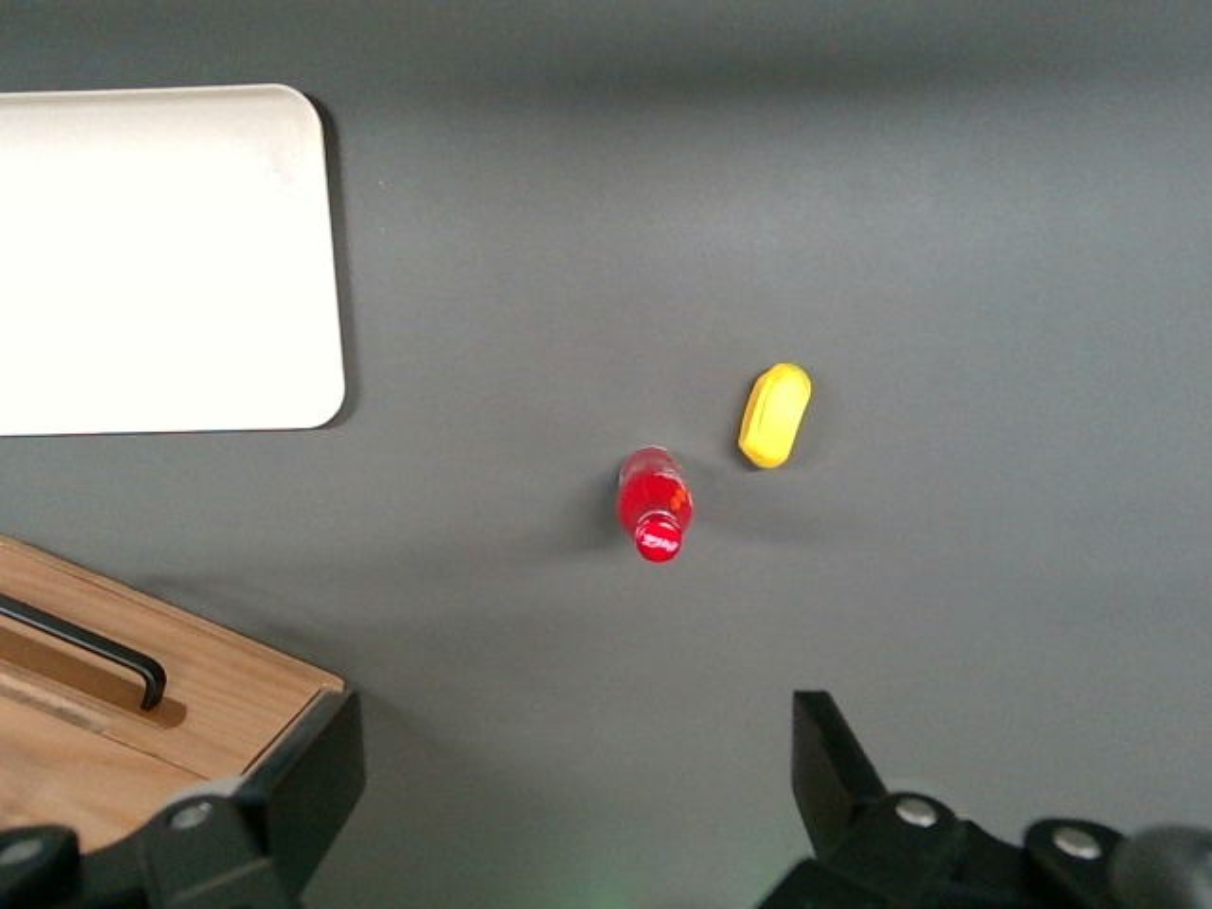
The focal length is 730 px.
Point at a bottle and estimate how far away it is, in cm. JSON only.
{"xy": [654, 493], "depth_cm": 49.5}
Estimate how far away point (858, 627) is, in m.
0.64
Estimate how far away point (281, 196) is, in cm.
57.0
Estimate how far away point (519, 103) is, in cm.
56.1
